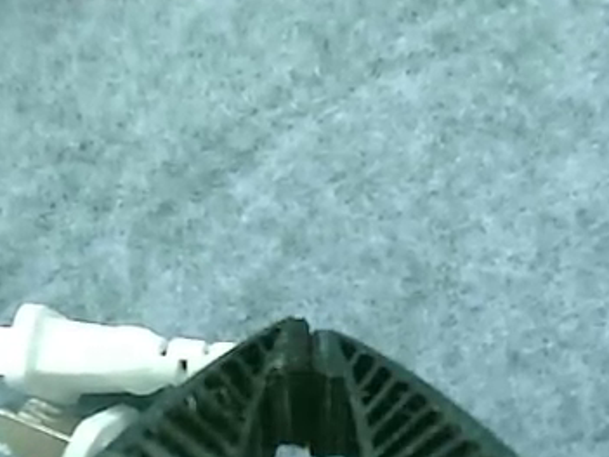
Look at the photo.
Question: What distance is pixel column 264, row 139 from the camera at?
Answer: About 22.6 cm.

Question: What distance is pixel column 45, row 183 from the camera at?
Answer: About 23.7 cm.

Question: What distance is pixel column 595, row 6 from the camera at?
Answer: About 21.4 cm.

